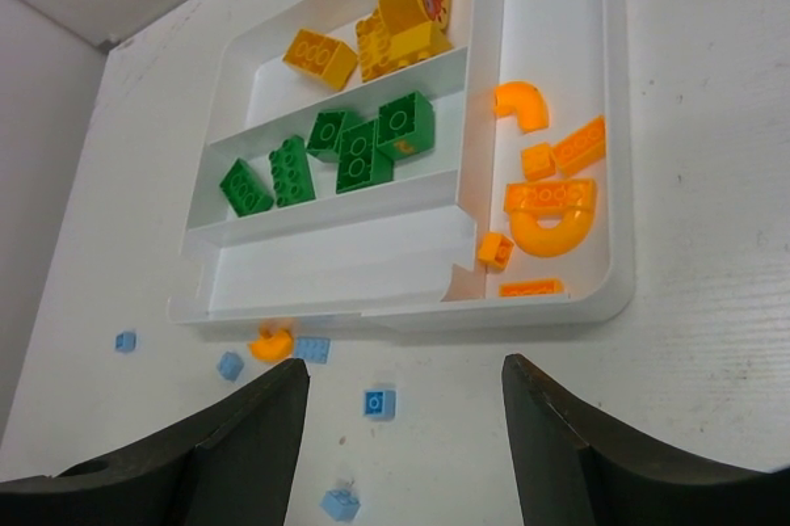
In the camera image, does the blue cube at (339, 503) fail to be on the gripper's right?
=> yes
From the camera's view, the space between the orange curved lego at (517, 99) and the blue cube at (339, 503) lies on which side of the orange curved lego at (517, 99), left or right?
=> left
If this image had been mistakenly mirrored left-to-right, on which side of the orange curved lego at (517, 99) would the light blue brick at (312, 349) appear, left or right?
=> right
